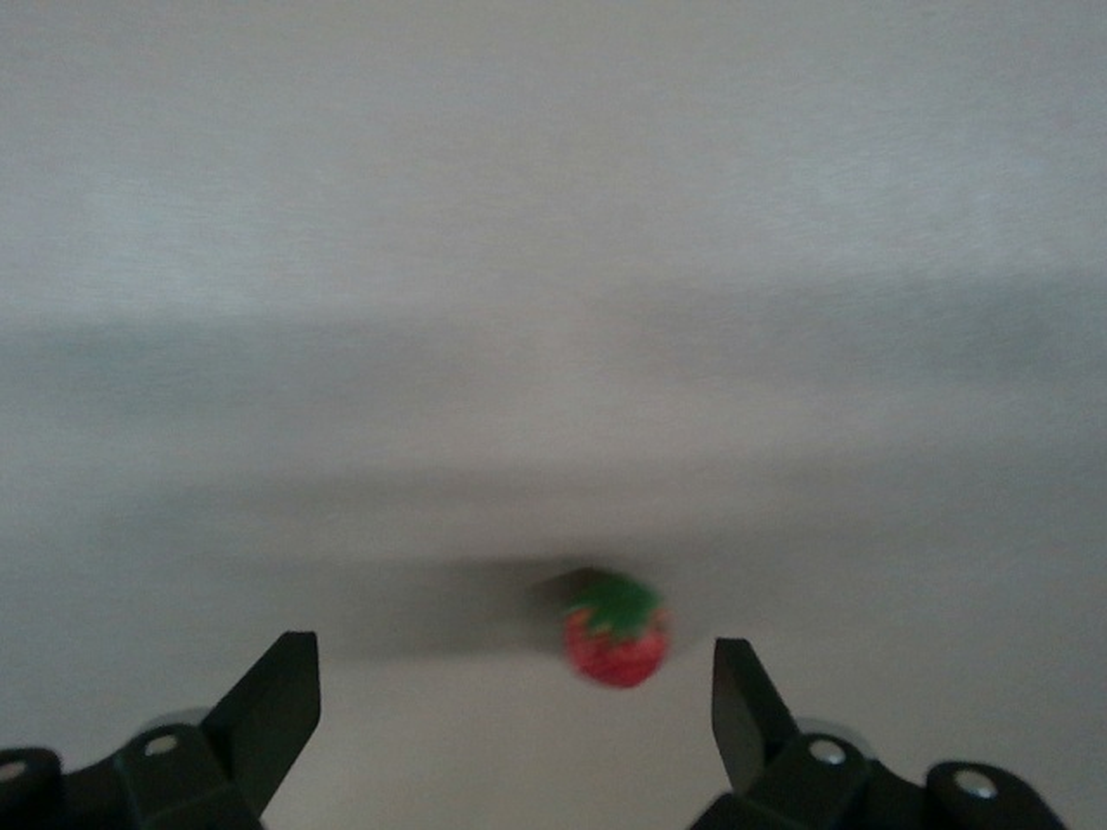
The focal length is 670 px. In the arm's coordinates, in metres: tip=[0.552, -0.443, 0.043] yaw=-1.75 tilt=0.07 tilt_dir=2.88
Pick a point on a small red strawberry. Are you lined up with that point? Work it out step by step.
Small red strawberry: pixel (616, 623)
Going straight down, the gripper lands at: (527, 595)
Gap right in the image ≈ 0.027 m
Gap up in the image ≈ 0.002 m
Image right, in the arm's axes = (cos(yaw), sin(yaw)) = (cos(-1.75), sin(-1.75)) = (-0.178, -0.984)
Image up, in the arm's axes = (-sin(yaw), cos(yaw)) = (0.984, -0.178)
Move = gap right · image right + gap up · image up = 0.027 · (-0.178, -0.984) + 0.002 · (0.984, -0.178) = (-0.003, -0.027) m
New position = tip + move = (0.552, -0.443) + (-0.003, -0.027) = (0.549, -0.470) m
Length of the move = √((-0.003)² + (-0.027)²) = 0.027 m
Lined up (within 0.02 m)? 0.027 ≥ 0.02, so no
